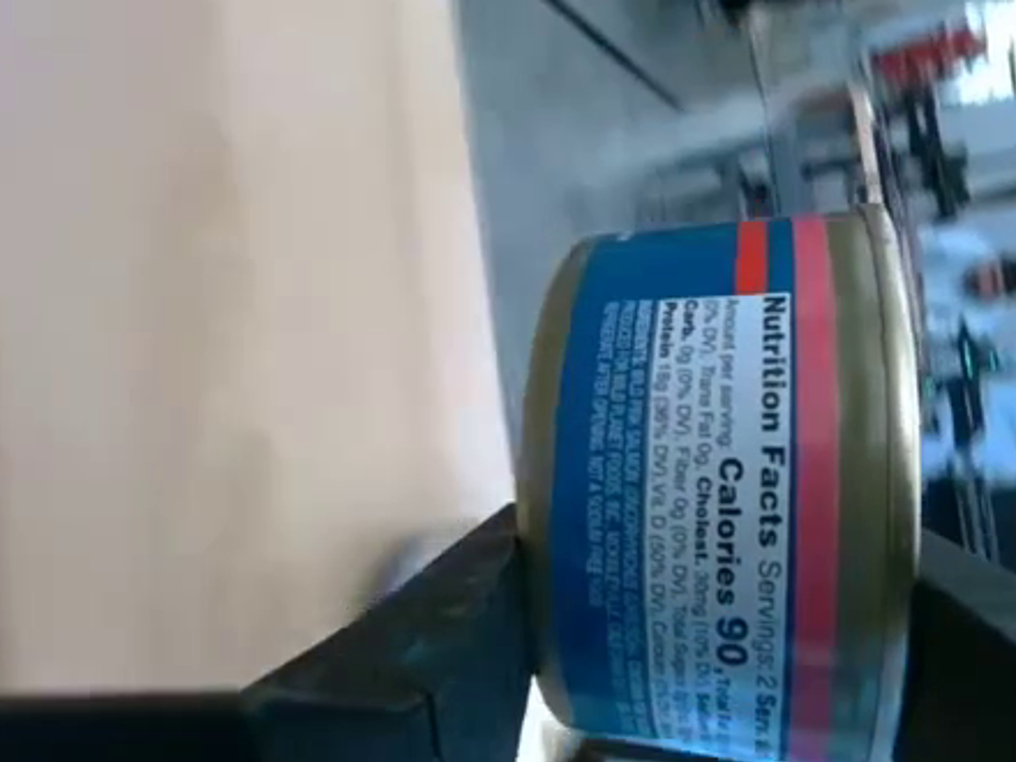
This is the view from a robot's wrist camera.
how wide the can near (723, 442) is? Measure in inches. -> 1.7 inches
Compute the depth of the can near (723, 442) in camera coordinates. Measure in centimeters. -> 8.2 centimeters
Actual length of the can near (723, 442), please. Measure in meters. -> 0.068 meters
